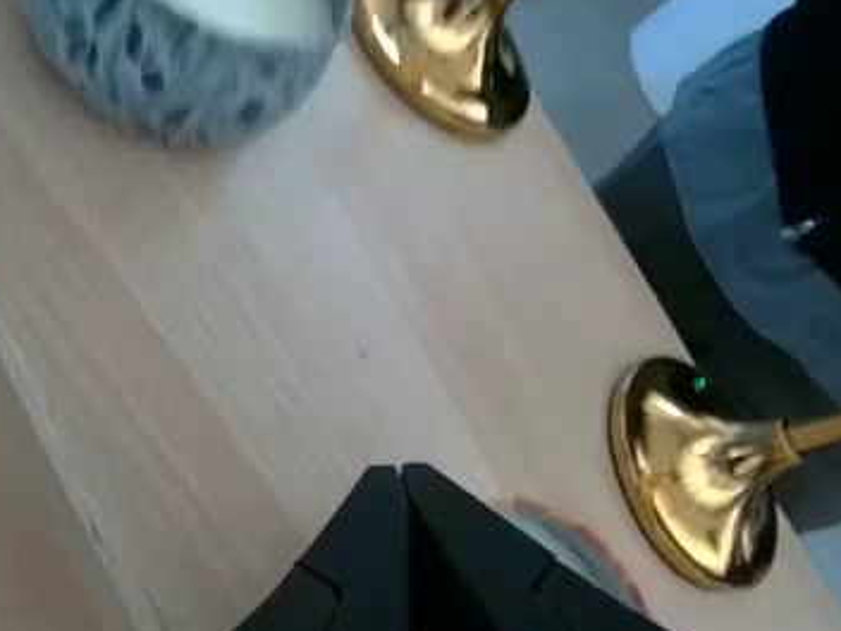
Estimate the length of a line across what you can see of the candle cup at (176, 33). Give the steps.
Real span ≈ 5.6 cm
Edge pixels: (37, 33), (340, 33)
Span in the image = 340 - 37 = 303 px
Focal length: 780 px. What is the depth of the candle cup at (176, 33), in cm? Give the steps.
Distance = focal length * real span / span in the image = 780 * 5.6 / 303 = 14.4 cm
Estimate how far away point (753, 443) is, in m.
0.200
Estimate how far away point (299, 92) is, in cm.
15.1
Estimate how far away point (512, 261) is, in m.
0.212
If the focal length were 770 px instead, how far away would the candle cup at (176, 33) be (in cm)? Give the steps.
Distance = focal length * real span / span in the image = 770 * 5.6 / 303 = 14.2 cm
